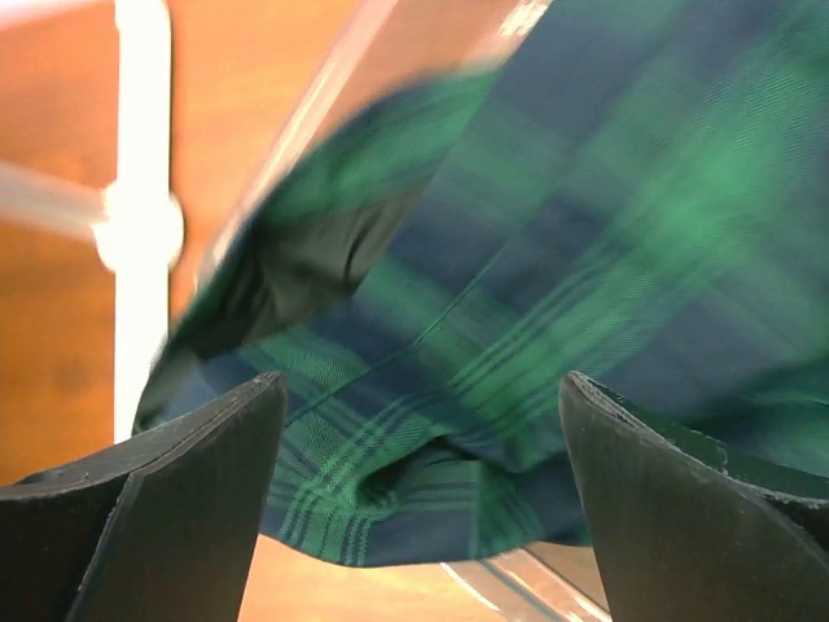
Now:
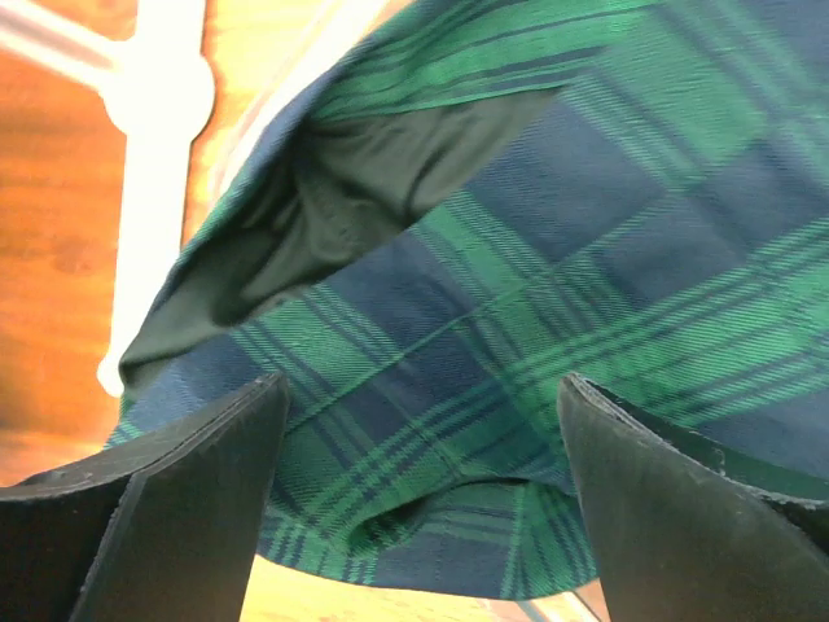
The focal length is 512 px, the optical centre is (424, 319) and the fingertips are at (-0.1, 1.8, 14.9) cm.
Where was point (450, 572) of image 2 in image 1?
[429, 535]
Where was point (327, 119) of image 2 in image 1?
[279, 225]
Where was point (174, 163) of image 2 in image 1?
[156, 290]
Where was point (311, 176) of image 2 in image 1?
[272, 271]
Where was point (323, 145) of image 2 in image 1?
[279, 240]
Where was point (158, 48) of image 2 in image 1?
[135, 190]
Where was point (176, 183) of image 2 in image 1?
[159, 309]
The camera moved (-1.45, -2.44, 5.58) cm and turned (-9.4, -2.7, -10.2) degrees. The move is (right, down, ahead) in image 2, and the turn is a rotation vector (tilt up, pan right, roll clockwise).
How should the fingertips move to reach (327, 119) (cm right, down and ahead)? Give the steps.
In image 1: (279, 225)
Lens distortion: small
With the camera's turn undone = (279, 225) rotated by (9.4, 2.7, 10.2) degrees = (325, 113)
Shift in y = 113 - 119 = -6 px, too small to triangulate
Depth ≈ 22.0 cm
Right of the camera = (x - centre x) · depth / focal length = (327 - 424) · 22.0 / 512 = -4.2 cm
Down from the camera = (y - centre y) · depth / focal length = (119 - 319) · 22.0 / 512 = -8.6 cm
Offset = (right, down, depth) - fingertips = (-4.2, -8.6, 22.0) - (-0.1, 1.8, 14.9) = (-4.1, -10.4, 7.1) cm
Between the fingers? no
